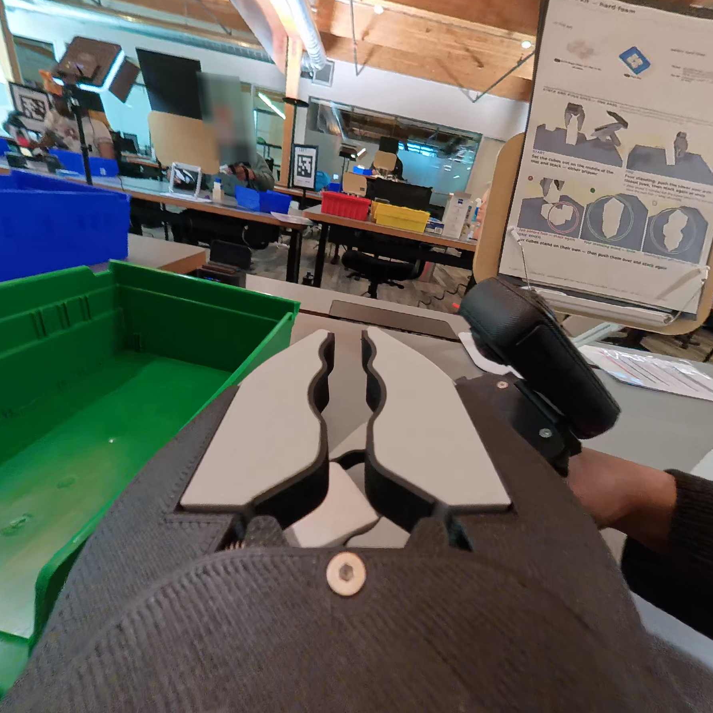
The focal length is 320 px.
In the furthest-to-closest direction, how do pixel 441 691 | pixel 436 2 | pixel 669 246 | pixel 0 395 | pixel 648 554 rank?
pixel 436 2, pixel 669 246, pixel 0 395, pixel 648 554, pixel 441 691

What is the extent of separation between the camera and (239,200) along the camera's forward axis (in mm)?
1908

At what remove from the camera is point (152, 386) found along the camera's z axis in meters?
0.327

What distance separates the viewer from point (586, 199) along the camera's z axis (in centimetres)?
44.8

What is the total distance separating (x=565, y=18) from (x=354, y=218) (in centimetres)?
140.7

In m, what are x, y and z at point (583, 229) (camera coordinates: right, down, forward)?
(0.311, -0.175, 0.448)

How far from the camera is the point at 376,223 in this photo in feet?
5.672

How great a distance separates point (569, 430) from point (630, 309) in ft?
1.254

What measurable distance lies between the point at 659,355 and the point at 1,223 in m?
1.208

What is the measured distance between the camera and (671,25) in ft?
1.548

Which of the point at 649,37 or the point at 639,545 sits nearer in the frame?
the point at 639,545

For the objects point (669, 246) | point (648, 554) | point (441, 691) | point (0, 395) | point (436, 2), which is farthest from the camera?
point (436, 2)

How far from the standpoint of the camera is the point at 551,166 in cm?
44.8

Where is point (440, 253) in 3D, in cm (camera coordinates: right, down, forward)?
(49.5, -61.1, 190.9)

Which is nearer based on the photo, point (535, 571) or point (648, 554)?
point (535, 571)

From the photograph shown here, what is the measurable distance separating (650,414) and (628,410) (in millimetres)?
31

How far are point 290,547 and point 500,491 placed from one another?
43 millimetres

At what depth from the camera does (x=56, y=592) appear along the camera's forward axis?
101 mm

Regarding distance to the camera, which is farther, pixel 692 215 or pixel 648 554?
pixel 692 215

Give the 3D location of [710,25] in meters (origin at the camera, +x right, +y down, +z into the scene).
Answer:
(0.513, -0.481, 0.473)

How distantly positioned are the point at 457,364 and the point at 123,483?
451 mm

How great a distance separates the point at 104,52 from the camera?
1399mm

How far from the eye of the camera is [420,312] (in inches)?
29.07
